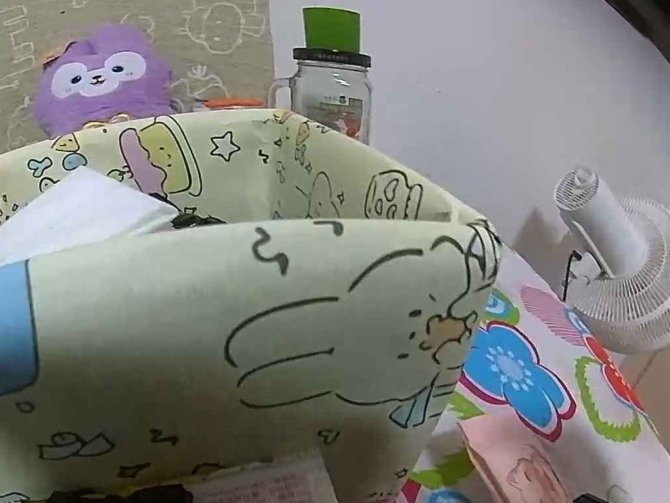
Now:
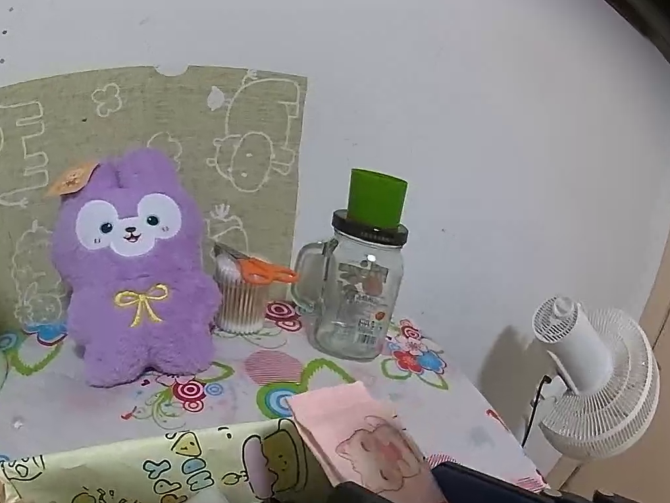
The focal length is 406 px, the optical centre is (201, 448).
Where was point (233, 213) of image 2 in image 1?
[210, 72]
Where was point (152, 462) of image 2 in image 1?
[35, 160]
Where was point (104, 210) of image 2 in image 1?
[75, 68]
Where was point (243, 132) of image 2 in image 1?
[210, 3]
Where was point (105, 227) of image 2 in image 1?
[75, 79]
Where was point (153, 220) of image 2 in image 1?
[117, 69]
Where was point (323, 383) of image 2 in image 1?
hidden
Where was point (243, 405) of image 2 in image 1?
hidden
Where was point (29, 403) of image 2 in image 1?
hidden
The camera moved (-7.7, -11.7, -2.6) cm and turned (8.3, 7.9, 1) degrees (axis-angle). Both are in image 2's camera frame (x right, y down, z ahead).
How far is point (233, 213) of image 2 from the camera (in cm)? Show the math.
Match in image 1: (210, 72)
Lens distortion: too large to triangulate
Depth: about 38.7 cm
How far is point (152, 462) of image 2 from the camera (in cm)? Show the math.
Match in image 1: (35, 160)
Lens distortion: too large to triangulate
Depth: about 17.2 cm
